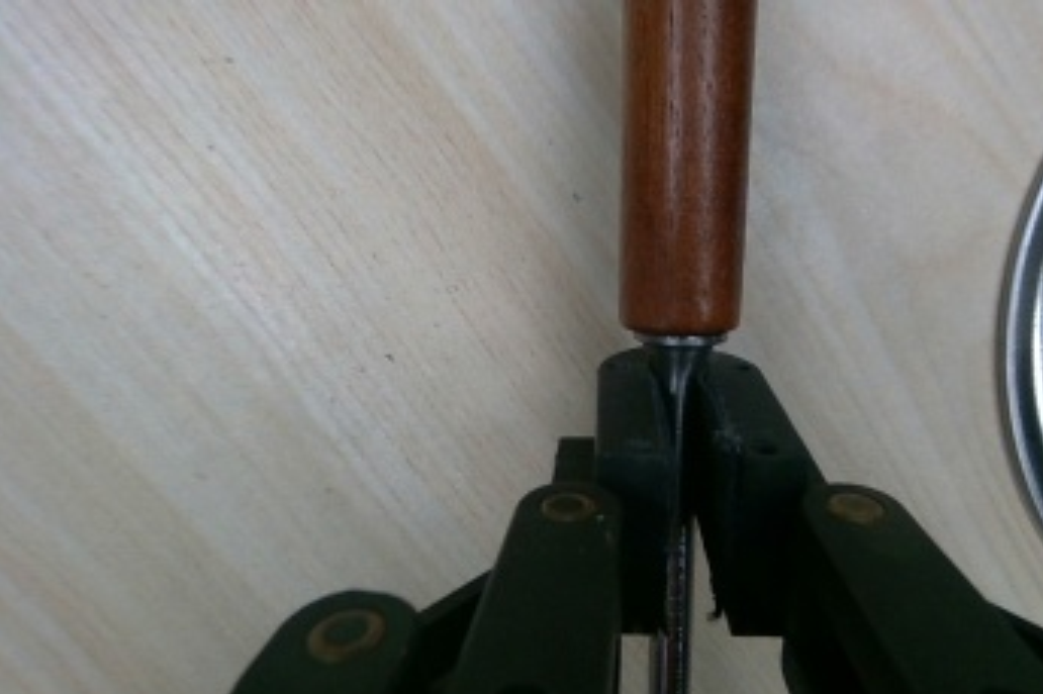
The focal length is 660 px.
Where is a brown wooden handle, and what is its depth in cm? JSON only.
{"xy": [689, 37], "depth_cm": 7.4}
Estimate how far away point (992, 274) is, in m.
0.128
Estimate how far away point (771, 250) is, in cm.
12.2
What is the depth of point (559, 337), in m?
0.119
